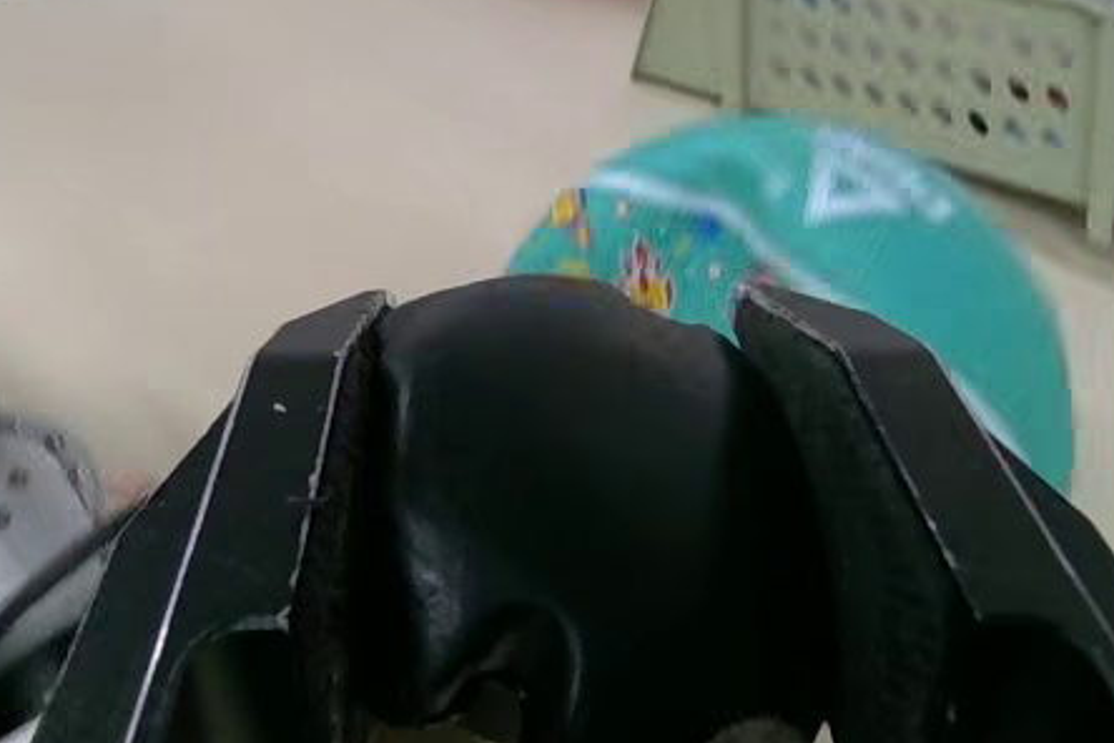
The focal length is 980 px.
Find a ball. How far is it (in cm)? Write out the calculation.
Pixel: (809, 257)
Opposite edges: (597, 167), (1066, 355)
Span in pixels = √((1066 - 597)² + (355 - 167)²) = 505 px
Actual span ≈ 13.8 cm
Distance = focal length · actual span / span in pixels = 980 · 13.8 / 505 = 26.8 cm
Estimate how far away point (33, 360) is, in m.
0.418
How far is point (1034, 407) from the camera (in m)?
0.245
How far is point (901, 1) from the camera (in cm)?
49.4
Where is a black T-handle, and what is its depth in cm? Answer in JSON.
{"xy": [570, 545], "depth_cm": 6.8}
